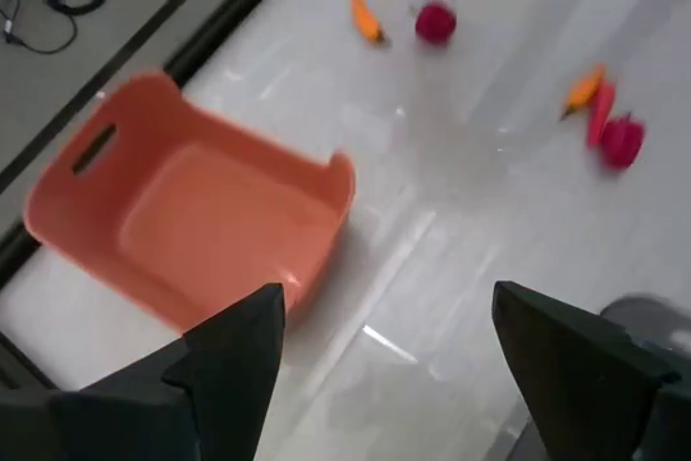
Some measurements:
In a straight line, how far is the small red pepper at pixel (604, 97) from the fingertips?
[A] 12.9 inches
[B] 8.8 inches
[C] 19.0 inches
A

